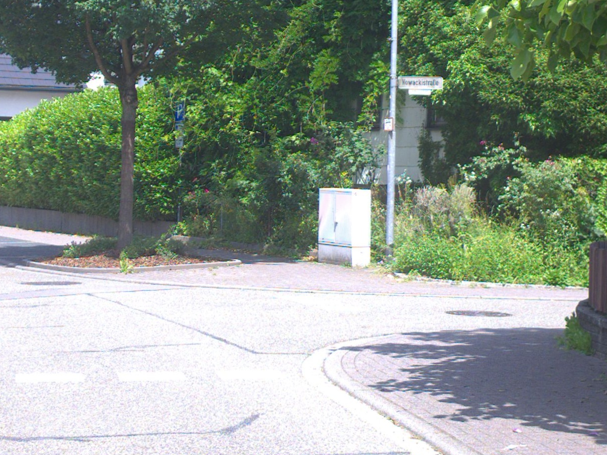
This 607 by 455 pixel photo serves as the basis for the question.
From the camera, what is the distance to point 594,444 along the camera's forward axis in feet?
31.1

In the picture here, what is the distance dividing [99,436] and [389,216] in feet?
54.3

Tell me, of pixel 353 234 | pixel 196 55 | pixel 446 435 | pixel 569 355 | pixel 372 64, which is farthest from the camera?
pixel 372 64

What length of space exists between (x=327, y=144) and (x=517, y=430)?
59.6 feet

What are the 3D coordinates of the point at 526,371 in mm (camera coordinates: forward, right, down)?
(12794, 1660, 1068)

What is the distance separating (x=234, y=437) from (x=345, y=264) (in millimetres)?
16248

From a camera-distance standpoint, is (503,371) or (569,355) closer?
(503,371)

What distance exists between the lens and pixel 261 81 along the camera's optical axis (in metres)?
32.8

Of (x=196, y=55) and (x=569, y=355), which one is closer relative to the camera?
(x=569, y=355)

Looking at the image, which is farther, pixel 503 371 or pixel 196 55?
pixel 196 55

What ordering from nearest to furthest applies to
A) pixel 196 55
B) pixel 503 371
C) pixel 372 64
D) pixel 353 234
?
pixel 503 371
pixel 353 234
pixel 196 55
pixel 372 64

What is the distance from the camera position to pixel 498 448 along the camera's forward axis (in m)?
9.38

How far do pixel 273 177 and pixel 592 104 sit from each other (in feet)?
22.5

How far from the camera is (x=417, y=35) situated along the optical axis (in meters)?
28.6

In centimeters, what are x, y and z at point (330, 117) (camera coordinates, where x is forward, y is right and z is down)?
(3126, 49, -199)

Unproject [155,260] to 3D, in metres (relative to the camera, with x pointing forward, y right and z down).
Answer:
(25.13, -2.18, 0.49)

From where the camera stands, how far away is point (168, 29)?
23918mm

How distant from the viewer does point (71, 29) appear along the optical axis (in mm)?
25664

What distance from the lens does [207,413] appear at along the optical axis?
10.9m

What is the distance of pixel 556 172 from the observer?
24660mm

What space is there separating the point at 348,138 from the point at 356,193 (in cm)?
165

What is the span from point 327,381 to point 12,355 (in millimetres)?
2924

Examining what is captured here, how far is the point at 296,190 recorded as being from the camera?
2948 centimetres
